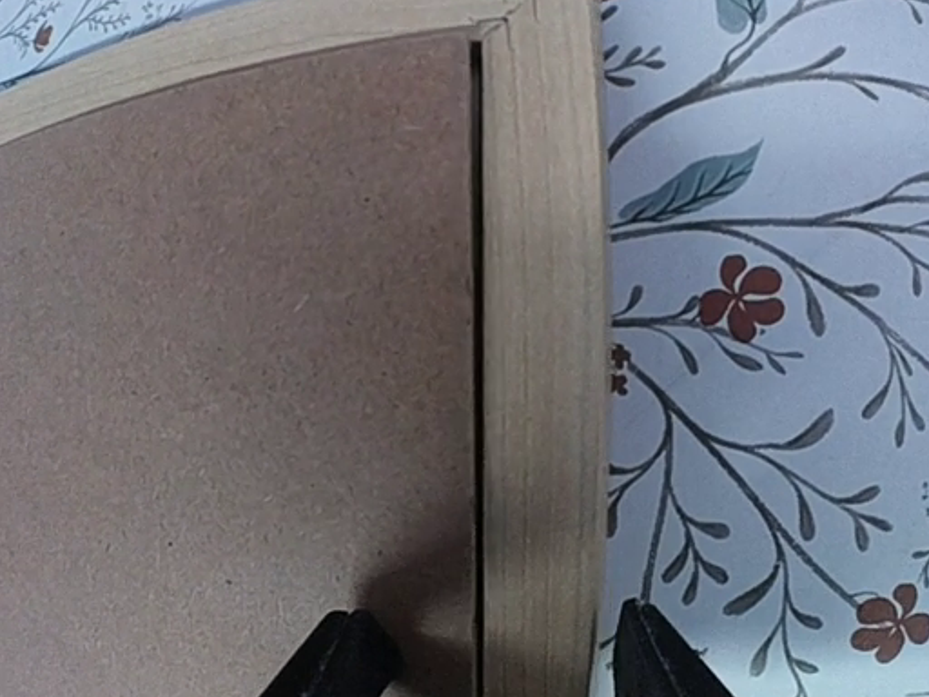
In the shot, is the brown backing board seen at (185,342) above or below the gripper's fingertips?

Above.

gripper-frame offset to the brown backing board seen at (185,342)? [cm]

Left 6.0 cm, up 3.5 cm and forward 3.8 cm.

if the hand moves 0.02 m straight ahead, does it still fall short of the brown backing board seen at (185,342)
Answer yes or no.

Yes.

